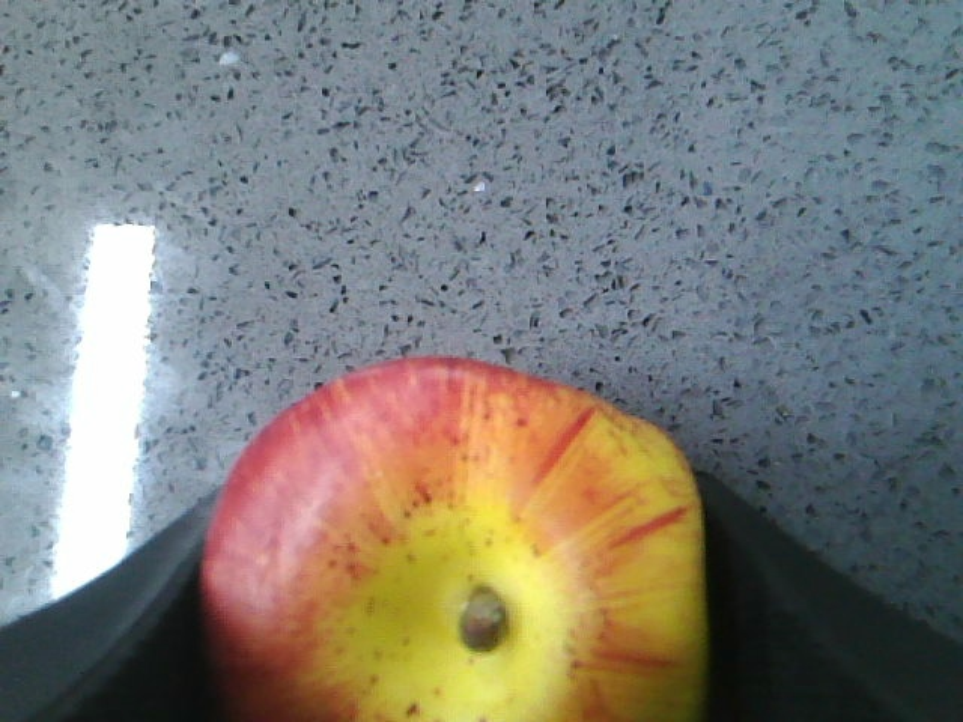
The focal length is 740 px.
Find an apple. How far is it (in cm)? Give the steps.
Position in the image: (453, 540)
Edge pixels: (206, 539), (701, 539)
Size in pixels = 701 − 206 = 495 px
Actual size ≈ 5.8 cm
Depth = focal length × actual size / size in pixels = 740 × 5.8 / 495 = 8.7 cm
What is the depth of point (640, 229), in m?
0.159
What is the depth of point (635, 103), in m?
0.164
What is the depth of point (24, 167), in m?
0.167
